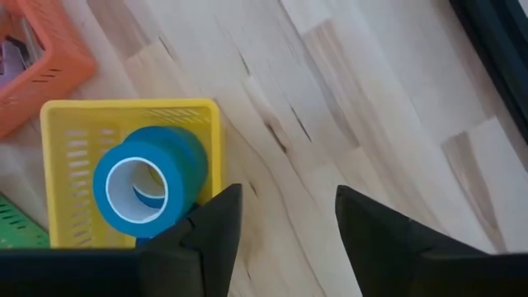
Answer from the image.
Taking the gripper as zero, is the tape roll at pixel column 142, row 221's sideways error toward the camera's left or right?
Left
If the camera had to face away from the tape roll, which way would it rotate, right or left?
Right
